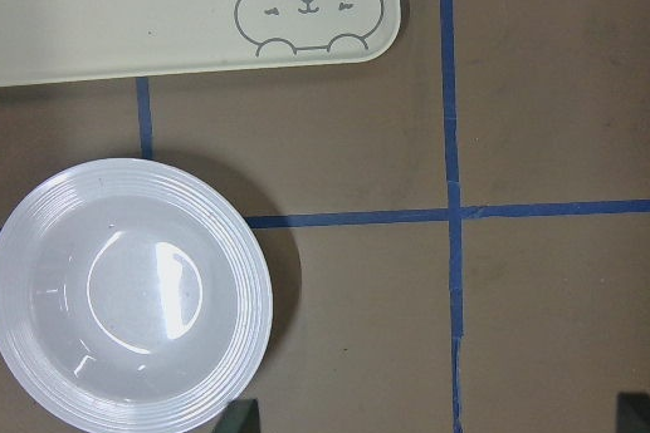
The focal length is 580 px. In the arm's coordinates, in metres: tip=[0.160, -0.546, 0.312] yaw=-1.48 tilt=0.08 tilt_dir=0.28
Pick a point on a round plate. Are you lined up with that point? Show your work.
Round plate: at (130, 286)
Going straight down, the gripper lands at: (413, 256)
Offset right in the image: about -0.232 m
Offset up in the image: about -0.020 m
Image right, in the arm's axes = (cos(yaw), sin(yaw)) = (cos(-1.48), sin(-1.48)) = (0.091, -0.996)
Image up, in the arm's axes = (-sin(yaw), cos(yaw)) = (0.996, 0.091)
Move = offset right * image right + offset up * image up = -0.232 * (0.091, -0.996) + (-0.020) * (0.996, 0.091) = (-0.041, 0.229) m
Target = tip + move = (0.160, -0.546) + (-0.041, 0.229) = (0.119, -0.317) m
Length of the move = sqrt((-0.041)^2 + 0.229^2) = 0.233 m
Lined up (within 0.02 m)? 0.233 >= 0.02, so no
